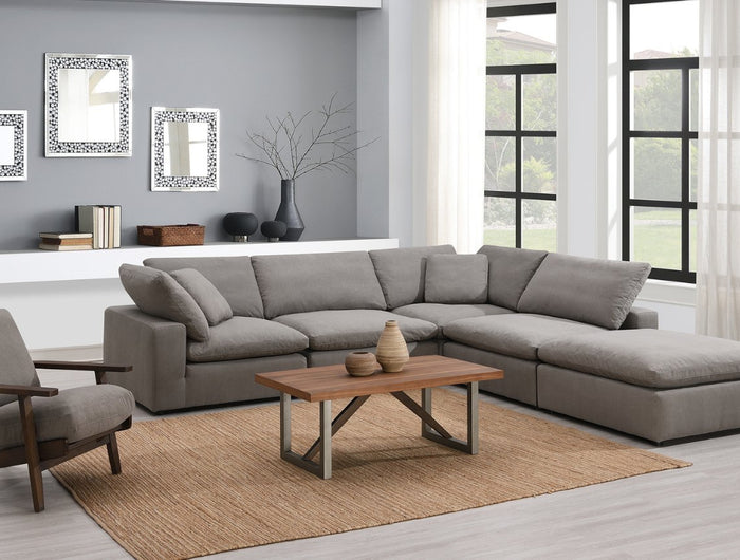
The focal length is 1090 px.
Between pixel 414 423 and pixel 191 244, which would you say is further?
pixel 191 244

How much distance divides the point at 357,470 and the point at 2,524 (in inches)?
59.0

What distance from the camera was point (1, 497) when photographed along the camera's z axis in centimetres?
442

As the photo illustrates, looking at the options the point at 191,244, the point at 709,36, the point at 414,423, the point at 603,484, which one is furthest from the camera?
the point at 191,244

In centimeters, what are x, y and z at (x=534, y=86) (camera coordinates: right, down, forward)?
(129, -152, 856)

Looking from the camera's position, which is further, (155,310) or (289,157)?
(289,157)

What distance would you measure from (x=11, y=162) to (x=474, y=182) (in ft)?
11.5

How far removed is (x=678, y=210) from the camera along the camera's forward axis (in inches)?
298

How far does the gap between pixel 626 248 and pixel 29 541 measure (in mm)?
5200

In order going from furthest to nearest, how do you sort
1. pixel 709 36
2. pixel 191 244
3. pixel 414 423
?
1. pixel 191 244
2. pixel 709 36
3. pixel 414 423

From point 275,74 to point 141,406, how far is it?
3681 mm

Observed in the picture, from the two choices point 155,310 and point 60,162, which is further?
point 60,162

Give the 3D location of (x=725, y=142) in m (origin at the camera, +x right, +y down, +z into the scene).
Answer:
(2.22, -0.86, 6.83)

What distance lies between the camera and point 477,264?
7.34 metres

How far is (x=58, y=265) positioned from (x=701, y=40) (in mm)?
4525

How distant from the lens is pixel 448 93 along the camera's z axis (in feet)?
28.6

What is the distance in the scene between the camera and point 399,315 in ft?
22.6

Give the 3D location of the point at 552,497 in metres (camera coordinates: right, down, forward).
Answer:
(0.74, 0.88, 4.43)

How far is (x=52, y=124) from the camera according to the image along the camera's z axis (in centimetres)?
794

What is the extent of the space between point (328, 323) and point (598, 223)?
250 cm

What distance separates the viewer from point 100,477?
4.68 metres

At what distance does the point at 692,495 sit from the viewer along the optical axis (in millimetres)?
4422

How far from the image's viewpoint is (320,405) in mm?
4703
